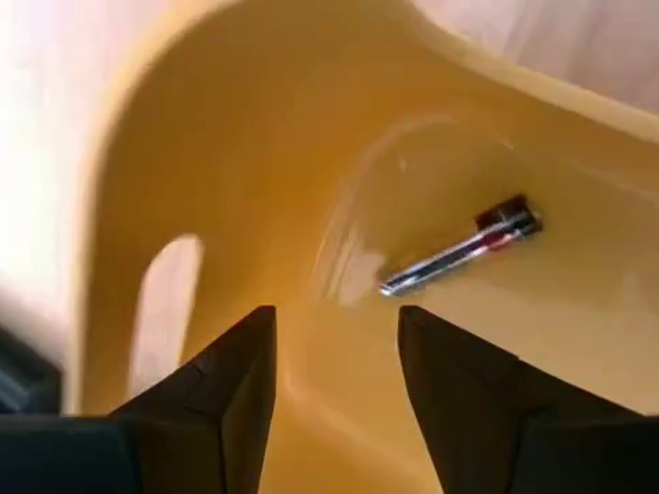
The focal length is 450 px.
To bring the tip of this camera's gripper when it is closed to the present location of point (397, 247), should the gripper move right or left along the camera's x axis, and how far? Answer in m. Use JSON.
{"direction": "right", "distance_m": 0.019}

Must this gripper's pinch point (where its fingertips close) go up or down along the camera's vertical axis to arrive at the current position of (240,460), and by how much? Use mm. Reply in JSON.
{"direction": "down", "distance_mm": 19}

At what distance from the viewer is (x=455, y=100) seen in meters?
0.12

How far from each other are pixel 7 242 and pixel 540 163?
0.768 ft

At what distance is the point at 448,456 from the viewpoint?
81mm

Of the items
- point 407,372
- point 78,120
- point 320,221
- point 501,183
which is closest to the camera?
point 407,372

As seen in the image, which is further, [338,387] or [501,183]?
[338,387]

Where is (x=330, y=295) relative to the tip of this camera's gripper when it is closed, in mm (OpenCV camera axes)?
(-2, -3, 45)

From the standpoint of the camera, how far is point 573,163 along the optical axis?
116 mm

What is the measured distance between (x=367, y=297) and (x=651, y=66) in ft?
0.31

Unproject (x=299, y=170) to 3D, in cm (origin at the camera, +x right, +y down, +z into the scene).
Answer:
(-0.9, -2.2, 13.0)

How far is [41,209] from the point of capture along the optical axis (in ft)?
0.63

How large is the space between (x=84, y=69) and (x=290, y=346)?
129 mm

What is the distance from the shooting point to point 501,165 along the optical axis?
0.403ft

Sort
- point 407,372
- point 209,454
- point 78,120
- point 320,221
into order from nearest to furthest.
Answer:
1. point 209,454
2. point 407,372
3. point 320,221
4. point 78,120

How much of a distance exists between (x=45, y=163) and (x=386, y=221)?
148mm

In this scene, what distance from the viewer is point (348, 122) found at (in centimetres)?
12.5

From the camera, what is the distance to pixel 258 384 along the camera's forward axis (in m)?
0.09

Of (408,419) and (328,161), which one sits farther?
(408,419)

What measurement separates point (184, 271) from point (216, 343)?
100 millimetres

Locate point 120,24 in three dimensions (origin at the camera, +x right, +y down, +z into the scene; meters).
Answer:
(-0.072, -0.077, 0.148)

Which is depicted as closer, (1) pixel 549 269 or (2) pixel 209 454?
(2) pixel 209 454

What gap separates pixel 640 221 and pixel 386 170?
6.6 centimetres

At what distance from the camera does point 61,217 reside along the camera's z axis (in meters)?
0.19

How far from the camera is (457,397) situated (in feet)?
0.26

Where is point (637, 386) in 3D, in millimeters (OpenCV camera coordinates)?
(84, 38, 127)

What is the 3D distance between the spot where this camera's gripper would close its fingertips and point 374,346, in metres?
0.05
